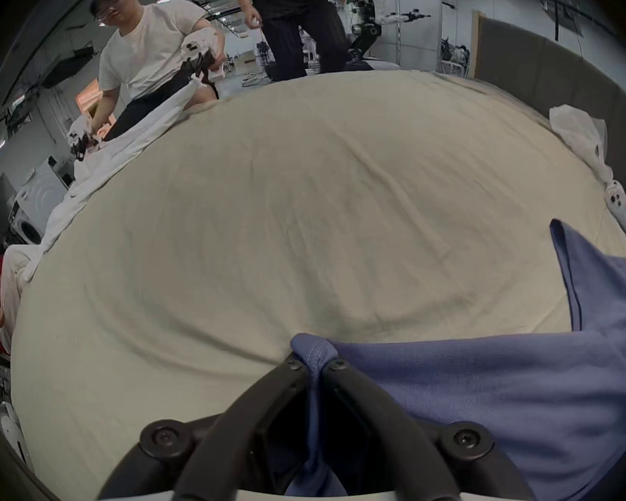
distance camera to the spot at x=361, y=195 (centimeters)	15
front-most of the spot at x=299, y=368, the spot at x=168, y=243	spot at x=299, y=368
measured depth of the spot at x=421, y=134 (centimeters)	21
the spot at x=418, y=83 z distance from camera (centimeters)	38
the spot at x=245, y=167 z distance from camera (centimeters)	19
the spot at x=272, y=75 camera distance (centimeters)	273
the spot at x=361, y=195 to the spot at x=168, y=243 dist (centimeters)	16
